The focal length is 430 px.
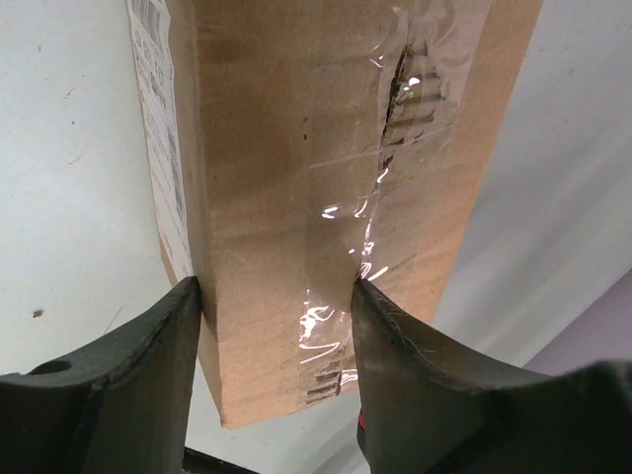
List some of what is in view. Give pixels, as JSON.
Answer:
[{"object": "clear tape", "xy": [377, 197]}, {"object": "white label", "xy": [163, 138]}]

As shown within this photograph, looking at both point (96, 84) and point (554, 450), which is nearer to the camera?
point (554, 450)

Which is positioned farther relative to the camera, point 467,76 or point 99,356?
point 467,76

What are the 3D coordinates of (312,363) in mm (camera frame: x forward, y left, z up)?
(161, 2, -48)

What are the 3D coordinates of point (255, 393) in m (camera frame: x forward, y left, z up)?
(0.156, 0.023, -0.058)

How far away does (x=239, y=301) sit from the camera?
0.13 m

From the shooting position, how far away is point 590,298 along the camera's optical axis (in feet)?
2.58

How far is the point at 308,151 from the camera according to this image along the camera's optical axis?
114 mm

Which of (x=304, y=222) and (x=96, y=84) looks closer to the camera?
(x=304, y=222)

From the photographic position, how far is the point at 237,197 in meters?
0.11

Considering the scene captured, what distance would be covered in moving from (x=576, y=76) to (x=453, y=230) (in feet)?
1.01

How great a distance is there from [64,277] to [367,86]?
0.19 m

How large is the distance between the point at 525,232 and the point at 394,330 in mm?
451

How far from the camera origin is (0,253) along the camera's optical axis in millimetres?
191

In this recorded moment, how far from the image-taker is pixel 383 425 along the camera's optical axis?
103 millimetres

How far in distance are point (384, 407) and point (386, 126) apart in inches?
2.91

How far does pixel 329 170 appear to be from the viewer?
0.394ft

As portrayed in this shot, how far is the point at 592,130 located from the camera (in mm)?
446
